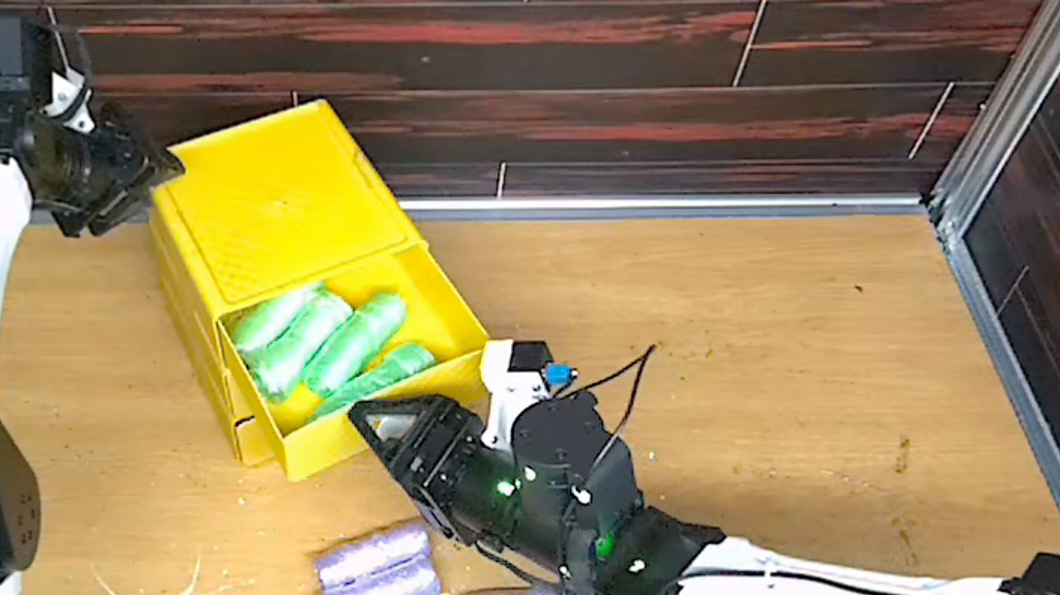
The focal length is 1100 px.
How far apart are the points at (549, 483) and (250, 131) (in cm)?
48.3
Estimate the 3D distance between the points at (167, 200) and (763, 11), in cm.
59.5
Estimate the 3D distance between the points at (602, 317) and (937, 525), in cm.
35.9
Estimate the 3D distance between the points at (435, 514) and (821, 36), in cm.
66.1
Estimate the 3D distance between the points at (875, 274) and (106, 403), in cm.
81.7
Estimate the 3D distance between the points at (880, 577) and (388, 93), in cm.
72.7
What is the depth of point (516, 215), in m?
1.262
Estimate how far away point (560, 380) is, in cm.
78.8
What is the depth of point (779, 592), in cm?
58.2
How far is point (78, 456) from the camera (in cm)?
103.5
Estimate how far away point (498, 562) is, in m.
0.737
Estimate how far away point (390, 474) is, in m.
0.749
